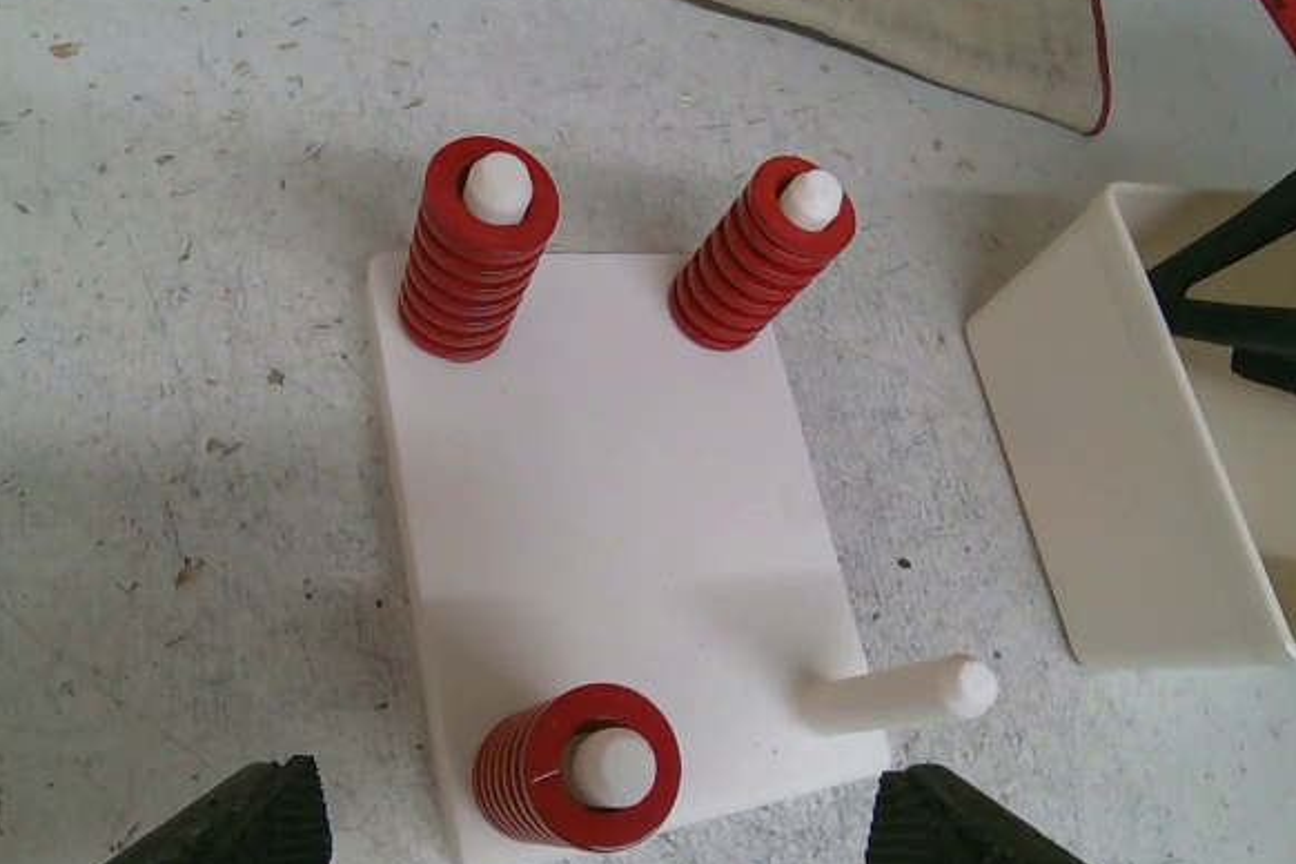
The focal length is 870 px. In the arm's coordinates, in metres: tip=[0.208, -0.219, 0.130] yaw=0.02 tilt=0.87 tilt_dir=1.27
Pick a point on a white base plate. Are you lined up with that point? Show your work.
White base plate: at (611, 524)
Going straight down, the gripper lands at: (430, 828)
Gap right in the picture ≈ 0.041 m
Gap up in the picture ≈ 0.076 m
Picture right, in the arm's axes = (cos(yaw), sin(yaw)) = (cos(0.02), sin(0.02)) = (1.000, 0.020)
Picture up, in the arm's axes = (-sin(yaw), cos(yaw)) = (-0.020, 1.000)
Move = gap right × picture right + gap up × picture up = 0.041 × (1.000, 0.020) + 0.076 × (-0.020, 1.000) = (0.039, 0.077) m
Target = tip + move = (0.208, -0.219) + (0.039, 0.077) = (0.247, -0.142) m
Length of the move = √(0.039² + 0.077²) = 0.086 m
Lined up (within 0.02 m)? 0.086 ≥ 0.02, so no
